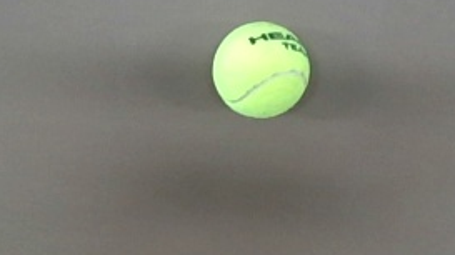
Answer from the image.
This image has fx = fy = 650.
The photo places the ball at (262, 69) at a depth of 41.8cm.
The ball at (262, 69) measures 6.5cm across.
